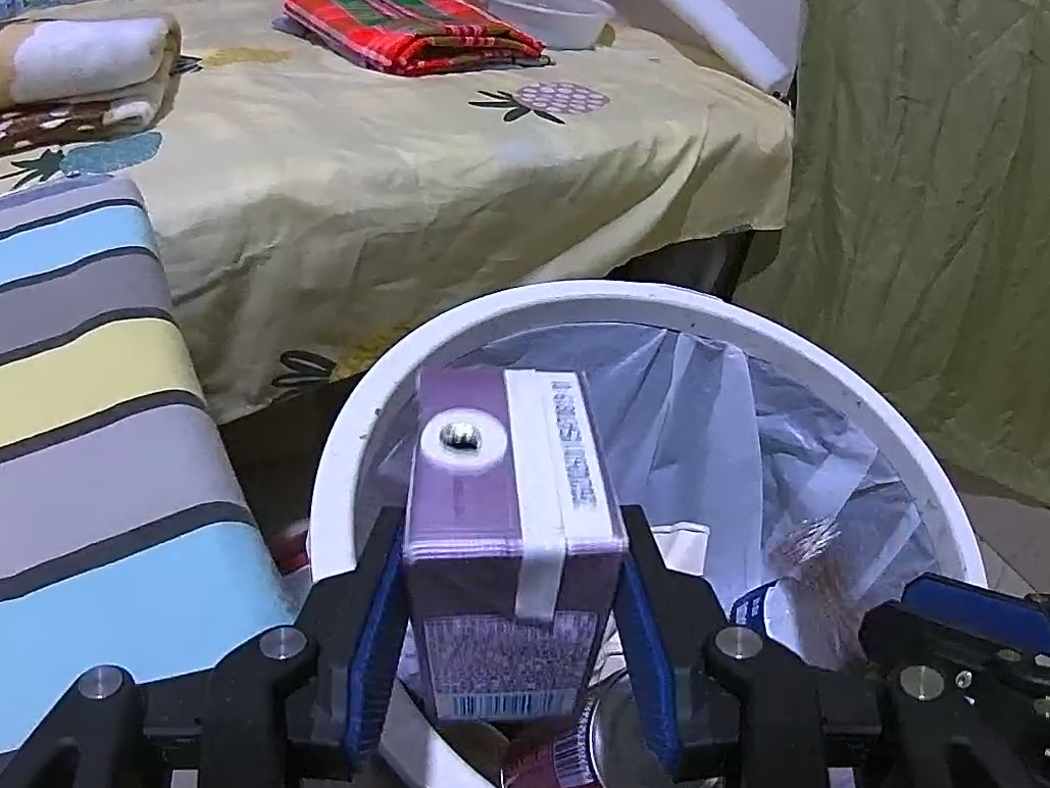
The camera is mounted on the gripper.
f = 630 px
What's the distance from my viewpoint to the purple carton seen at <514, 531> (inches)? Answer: The distance from the camera to the purple carton seen at <514, 531> is 3.7 inches.
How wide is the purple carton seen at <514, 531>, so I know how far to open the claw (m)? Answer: To grasp the purple carton seen at <514, 531>, the gripper must open about 0.035 metres.
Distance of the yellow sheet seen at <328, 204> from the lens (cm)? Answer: In this image, the depth of the yellow sheet seen at <328, 204> is roughly 47.7 centimetres.
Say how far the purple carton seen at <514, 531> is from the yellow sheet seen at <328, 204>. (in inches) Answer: Taking depth into account, the purple carton seen at <514, 531> and the yellow sheet seen at <328, 204> are 17.2 inches apart.
